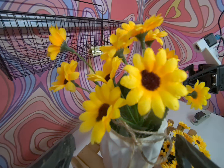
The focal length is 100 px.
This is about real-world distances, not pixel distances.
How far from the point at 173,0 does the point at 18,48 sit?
78.7cm

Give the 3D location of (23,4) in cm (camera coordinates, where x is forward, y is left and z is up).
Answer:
(30.2, 23.9, 20.3)

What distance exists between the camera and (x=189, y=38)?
0.583 metres

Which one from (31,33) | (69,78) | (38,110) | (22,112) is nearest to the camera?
(69,78)

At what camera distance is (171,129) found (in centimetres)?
33.1

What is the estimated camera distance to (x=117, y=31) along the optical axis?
89 mm

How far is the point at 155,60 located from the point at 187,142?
6.7 cm

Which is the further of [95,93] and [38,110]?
[38,110]

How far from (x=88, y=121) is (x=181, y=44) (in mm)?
775

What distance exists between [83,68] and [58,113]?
22.3 cm

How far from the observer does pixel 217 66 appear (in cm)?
22.5

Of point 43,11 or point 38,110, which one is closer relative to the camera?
point 43,11

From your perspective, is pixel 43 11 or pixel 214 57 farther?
pixel 43 11

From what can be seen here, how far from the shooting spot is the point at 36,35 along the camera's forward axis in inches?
13.44

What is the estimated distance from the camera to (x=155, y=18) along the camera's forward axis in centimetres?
7.5

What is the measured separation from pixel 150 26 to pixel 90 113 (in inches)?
3.04

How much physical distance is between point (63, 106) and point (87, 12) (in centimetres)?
40.7

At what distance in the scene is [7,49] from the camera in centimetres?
30.1

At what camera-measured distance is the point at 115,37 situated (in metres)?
0.089

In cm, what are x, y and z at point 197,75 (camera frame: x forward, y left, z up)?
(25.0, -23.3, 2.2)

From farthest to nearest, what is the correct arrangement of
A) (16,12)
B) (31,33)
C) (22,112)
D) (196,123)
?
(196,123) > (22,112) > (31,33) > (16,12)

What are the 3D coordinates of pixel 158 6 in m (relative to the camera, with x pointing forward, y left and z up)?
(0.635, -0.311, 0.485)

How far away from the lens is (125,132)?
10.0 centimetres
